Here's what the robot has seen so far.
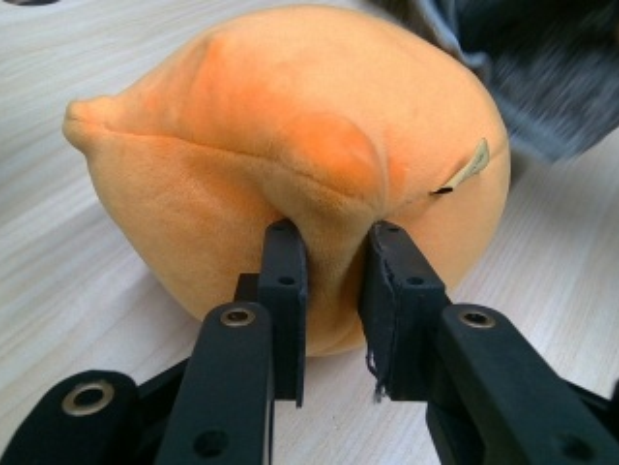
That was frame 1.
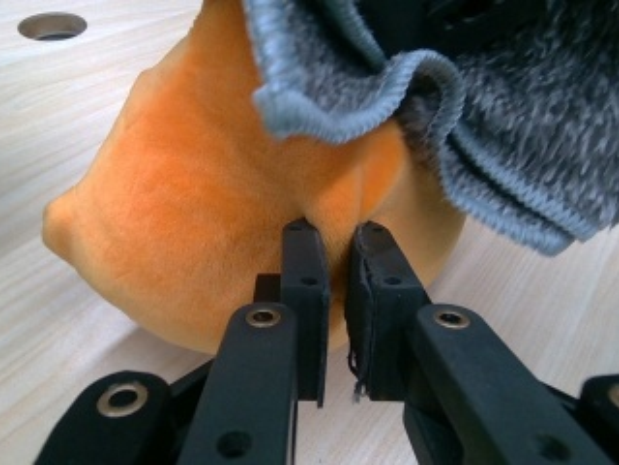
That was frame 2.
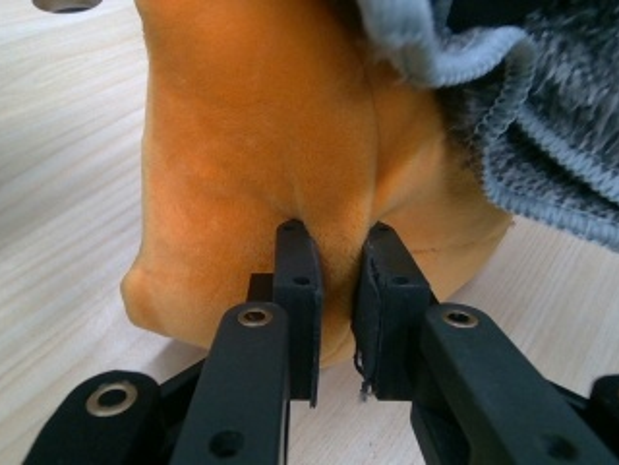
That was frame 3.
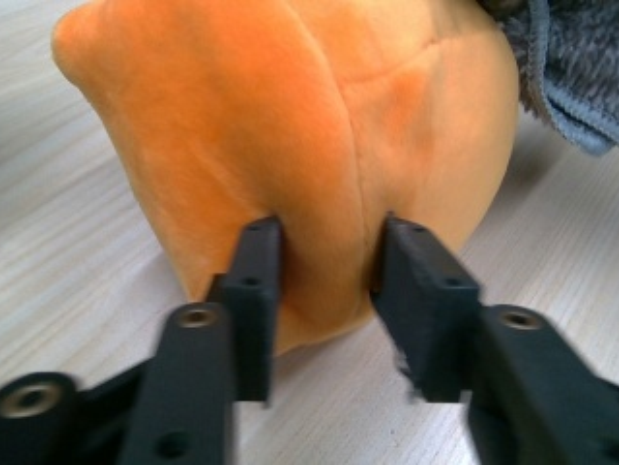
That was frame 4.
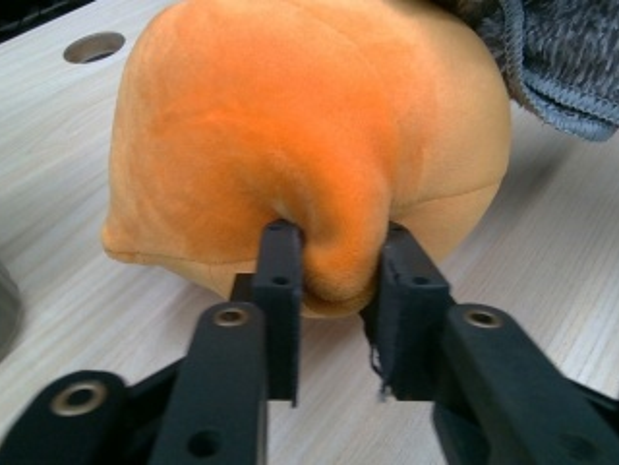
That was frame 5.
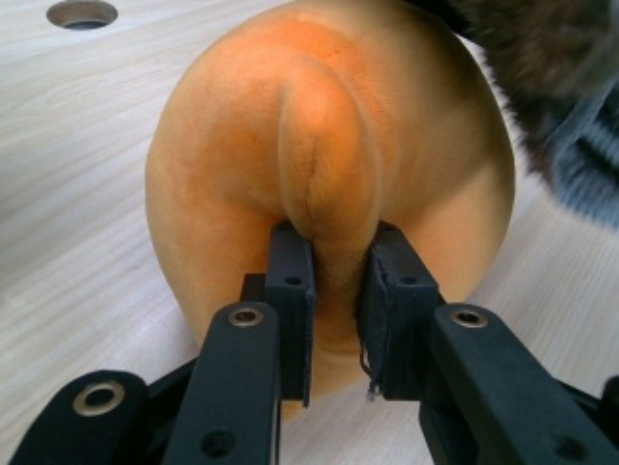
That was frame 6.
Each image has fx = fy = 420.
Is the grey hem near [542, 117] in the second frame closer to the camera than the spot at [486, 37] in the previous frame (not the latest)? yes
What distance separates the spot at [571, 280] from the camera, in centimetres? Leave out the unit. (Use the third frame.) 20.3
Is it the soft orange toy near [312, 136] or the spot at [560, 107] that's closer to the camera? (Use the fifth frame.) soft orange toy near [312, 136]
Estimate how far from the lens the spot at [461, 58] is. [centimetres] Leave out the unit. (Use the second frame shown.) 10.2
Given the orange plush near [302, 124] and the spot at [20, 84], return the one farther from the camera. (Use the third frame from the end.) spot at [20, 84]
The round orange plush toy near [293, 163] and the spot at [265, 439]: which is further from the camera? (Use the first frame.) round orange plush toy near [293, 163]
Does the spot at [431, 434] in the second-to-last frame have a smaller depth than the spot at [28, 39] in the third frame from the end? yes
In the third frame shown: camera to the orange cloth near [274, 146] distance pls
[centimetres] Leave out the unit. 9.2
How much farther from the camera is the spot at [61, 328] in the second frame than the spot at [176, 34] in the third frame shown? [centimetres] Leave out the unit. 9.0
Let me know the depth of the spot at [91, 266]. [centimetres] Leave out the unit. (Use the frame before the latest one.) 19.3
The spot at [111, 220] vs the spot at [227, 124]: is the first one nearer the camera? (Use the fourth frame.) no
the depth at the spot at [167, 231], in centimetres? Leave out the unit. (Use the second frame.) 11.0
